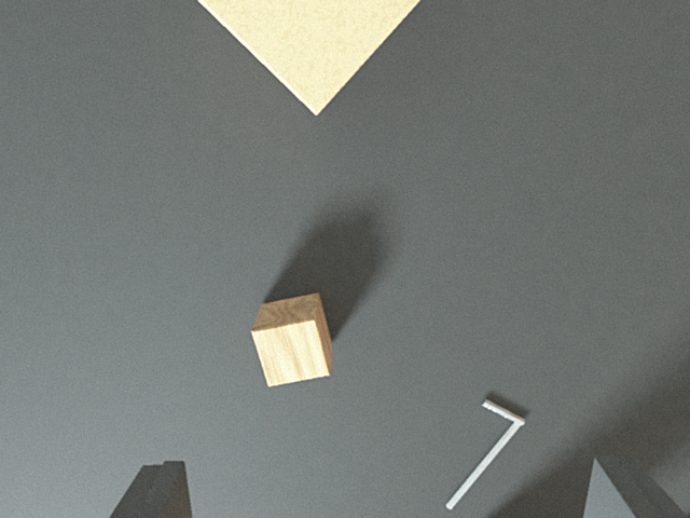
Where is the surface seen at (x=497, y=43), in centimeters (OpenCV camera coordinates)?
(6.1, -8.6, 20.1)

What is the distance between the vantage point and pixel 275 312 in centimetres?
22.5

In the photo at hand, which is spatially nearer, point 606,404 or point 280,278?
point 280,278

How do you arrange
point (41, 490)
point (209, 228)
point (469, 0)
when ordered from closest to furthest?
point (469, 0), point (209, 228), point (41, 490)

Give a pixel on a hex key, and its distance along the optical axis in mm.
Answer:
(492, 452), 264 mm

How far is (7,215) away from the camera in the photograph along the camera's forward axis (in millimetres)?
224

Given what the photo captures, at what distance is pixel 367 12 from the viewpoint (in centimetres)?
15.3

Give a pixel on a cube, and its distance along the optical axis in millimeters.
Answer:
(293, 339), 213 millimeters

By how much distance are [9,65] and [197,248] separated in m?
0.105

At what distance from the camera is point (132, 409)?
258 mm

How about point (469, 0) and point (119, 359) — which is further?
point (119, 359)

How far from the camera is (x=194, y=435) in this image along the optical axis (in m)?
0.264

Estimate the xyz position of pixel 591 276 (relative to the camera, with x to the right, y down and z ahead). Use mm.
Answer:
(115, 8, 234)

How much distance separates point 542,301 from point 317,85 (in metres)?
0.150

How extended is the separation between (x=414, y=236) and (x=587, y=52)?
10.2 cm

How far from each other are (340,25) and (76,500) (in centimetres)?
28.3

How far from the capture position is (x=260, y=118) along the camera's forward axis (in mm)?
210

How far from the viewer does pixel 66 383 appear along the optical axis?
25.3 centimetres

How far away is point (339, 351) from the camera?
0.247 meters
